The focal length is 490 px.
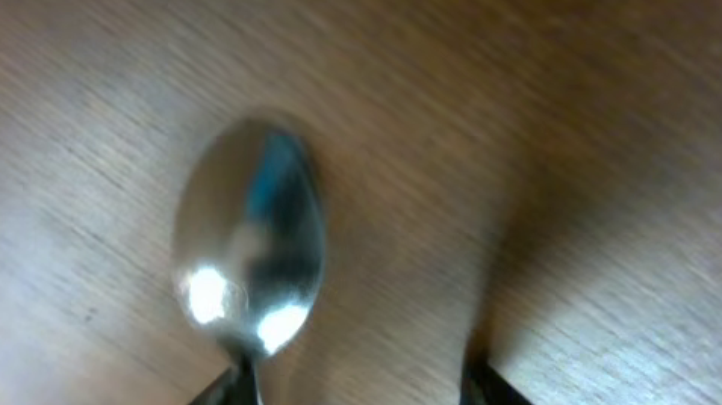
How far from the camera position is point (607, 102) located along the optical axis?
6.5cm

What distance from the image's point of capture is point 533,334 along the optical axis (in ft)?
0.282

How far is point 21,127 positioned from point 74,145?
13 mm

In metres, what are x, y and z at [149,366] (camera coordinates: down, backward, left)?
(0.043, -0.126, 0.055)

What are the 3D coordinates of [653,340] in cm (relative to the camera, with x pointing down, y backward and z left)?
(2.3, -7.9, -4.8)

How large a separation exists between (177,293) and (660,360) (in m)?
0.095

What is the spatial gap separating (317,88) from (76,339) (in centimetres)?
10.4

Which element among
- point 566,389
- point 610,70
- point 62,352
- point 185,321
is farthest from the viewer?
point 62,352

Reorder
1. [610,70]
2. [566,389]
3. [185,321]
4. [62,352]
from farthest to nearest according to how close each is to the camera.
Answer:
[62,352], [185,321], [566,389], [610,70]

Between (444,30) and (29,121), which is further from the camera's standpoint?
(29,121)

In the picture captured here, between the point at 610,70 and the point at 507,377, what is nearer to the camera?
the point at 610,70

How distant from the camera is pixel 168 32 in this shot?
7.8 cm

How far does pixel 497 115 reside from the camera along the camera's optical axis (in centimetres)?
7.0

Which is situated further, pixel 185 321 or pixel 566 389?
pixel 185 321

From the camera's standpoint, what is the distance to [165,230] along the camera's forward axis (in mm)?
100

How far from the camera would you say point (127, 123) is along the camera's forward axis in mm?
90

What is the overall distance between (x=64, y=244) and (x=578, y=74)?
11.1 centimetres

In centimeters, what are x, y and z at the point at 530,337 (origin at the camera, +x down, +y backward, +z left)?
(2.4, -8.6, -3.0)

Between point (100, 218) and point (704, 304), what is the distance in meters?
0.113

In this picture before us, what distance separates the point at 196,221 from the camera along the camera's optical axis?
0.093m

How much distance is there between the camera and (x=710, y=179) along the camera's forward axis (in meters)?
0.065

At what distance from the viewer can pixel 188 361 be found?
12.0cm

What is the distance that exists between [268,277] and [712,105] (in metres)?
0.072
